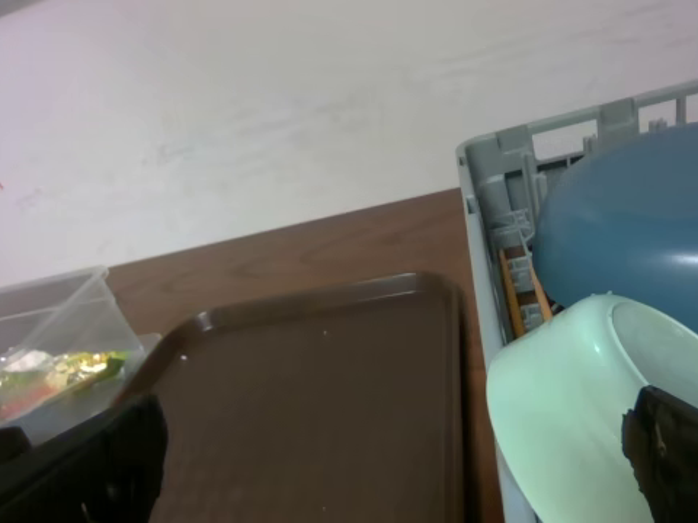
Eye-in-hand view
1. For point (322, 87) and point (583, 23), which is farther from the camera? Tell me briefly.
Seen from the camera, of point (322, 87) and point (583, 23) the further one is point (322, 87).
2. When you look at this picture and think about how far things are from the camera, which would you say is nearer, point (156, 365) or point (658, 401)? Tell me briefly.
Of point (156, 365) and point (658, 401), the shallower in depth is point (658, 401).
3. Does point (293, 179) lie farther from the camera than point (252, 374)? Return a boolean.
true
